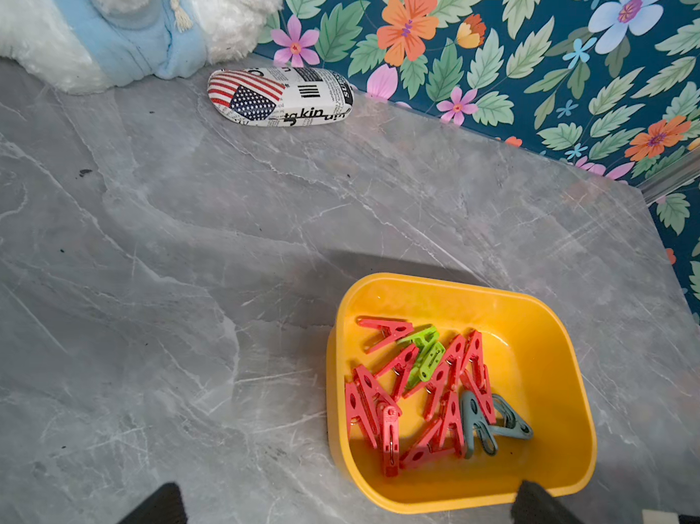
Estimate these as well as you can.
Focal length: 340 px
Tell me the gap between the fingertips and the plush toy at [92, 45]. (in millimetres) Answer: The plush toy at [92, 45] lies roughly 354 mm from the fingertips.
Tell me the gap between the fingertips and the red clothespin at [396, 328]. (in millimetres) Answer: The red clothespin at [396, 328] lies roughly 244 mm from the fingertips.
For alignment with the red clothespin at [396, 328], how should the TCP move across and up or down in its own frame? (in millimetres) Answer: In the tool frame, pointing the fingers straight at the red clothespin at [396, 328] calls for a shift of 39 mm right and 81 mm down.
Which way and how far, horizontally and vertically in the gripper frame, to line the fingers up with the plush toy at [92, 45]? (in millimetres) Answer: The sideways and vertical offset from the gripper's axis to the plush toy at [92, 45] is 202 mm left and 138 mm up.
